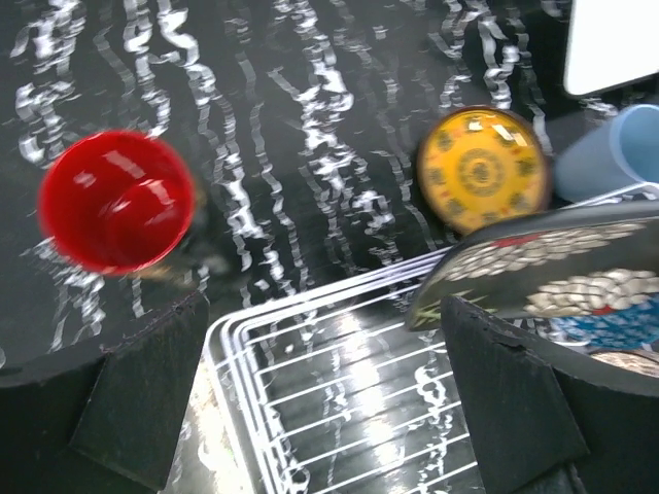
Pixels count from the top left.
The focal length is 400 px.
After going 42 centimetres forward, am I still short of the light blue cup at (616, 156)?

no

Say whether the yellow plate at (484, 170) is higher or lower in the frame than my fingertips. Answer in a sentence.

The yellow plate at (484, 170) is higher in the frame.

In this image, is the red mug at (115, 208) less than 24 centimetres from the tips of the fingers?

no

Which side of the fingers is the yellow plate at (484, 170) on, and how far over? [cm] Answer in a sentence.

Measured left/right from the fingertips, the yellow plate at (484, 170) sits 17.1 centimetres right.

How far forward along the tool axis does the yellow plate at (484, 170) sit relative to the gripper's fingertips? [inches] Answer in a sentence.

Moving straight along its axis, the tool tip reaches the level of the yellow plate at (484, 170) after 10.9 inches.

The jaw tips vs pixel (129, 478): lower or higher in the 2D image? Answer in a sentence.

In the 2D image, the jaw tips appear higher than pixel (129, 478).

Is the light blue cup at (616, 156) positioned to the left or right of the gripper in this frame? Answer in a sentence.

Aligning the TCP with the light blue cup at (616, 156) requires a shift to the right.

